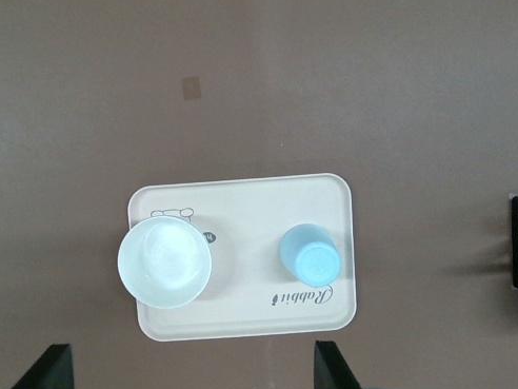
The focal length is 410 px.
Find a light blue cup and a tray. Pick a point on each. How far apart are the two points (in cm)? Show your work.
Light blue cup: at (307, 251), depth ~ 48.0 cm
Tray: at (252, 296), depth ~ 57.4 cm
Offset across the image ~ 9.6 cm
Depth offset = 57.4 - 48.0 = 9.4 cm
Total distance = sqrt(offset across the image**2 + depth offset**2) = sqrt(9.6**2 + 9.4**2) = 13.4 cm
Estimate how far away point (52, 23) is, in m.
0.549
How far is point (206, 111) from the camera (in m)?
0.556
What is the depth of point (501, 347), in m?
0.574
